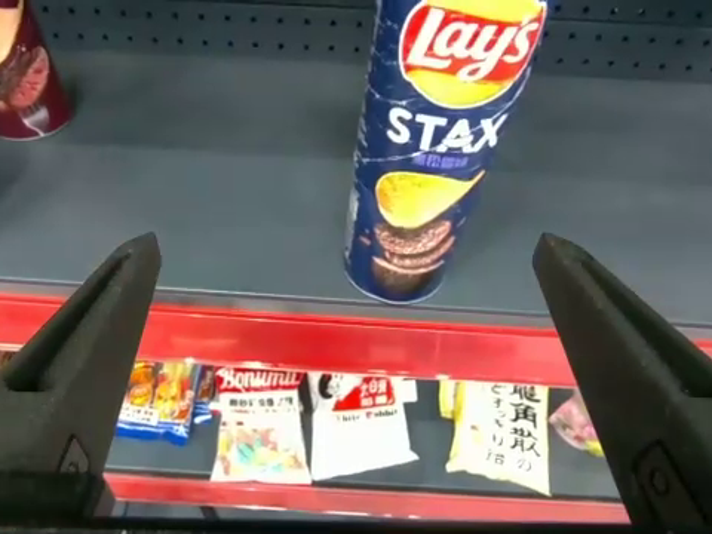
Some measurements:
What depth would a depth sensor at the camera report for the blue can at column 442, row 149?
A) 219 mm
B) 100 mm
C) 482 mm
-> A
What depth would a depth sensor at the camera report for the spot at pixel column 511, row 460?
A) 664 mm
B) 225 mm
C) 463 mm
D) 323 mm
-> A
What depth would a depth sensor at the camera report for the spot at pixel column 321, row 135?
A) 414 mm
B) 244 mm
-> A
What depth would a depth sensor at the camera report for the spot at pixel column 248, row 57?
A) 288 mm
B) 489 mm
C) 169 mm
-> B
